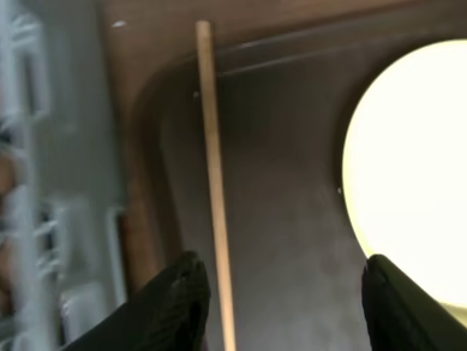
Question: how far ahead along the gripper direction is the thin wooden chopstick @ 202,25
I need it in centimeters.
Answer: Roughly 20.4 cm ahead of the tips.

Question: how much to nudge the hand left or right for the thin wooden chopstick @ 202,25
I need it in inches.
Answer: Looks like 2.2 in left.

